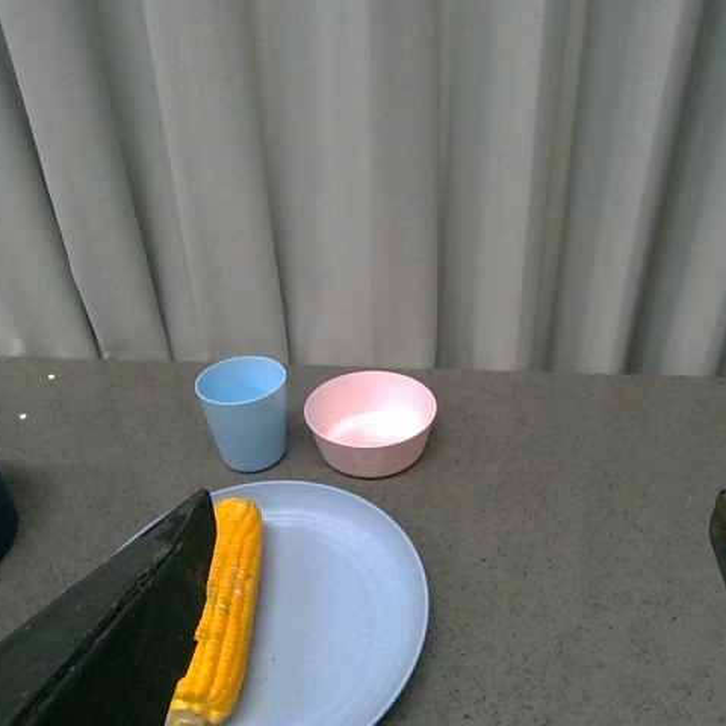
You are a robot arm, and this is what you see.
Question: Which way to the plate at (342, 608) from the tool tip, left or right?
Answer: Left

Question: Which way to the corn from the tool tip, left or right?
Answer: Left

Question: Along the approach direction, how far must the gripper still advance to reach the plate?
Answer: 19.7 centimetres

Question: how far forward along the gripper's pointing direction is the corn relative to the finger tips
Answer: 11.5 centimetres

Question: on the wrist cam picture how far up or down is the corn from where the fingers aim
Answer: Down by 24.0 centimetres

